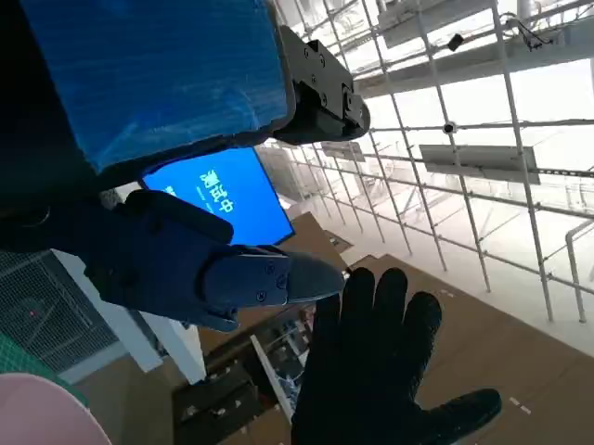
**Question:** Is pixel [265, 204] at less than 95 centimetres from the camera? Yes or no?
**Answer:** No

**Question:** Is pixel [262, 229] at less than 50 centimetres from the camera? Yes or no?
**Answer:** No

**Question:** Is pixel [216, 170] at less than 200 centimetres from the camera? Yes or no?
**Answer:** Yes

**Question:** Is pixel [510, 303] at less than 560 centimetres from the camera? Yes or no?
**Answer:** Yes

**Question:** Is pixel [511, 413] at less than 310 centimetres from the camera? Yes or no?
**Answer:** Yes

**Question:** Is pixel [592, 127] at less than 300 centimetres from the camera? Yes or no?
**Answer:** Yes

